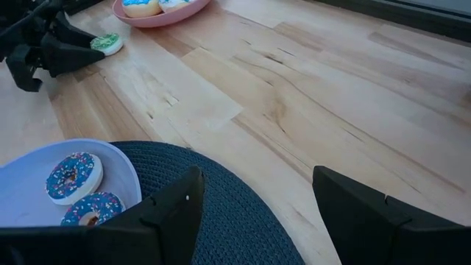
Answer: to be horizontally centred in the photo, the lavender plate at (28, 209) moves right.
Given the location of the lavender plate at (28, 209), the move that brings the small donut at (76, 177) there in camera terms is 5 cm left, 3 cm down and 1 cm forward.
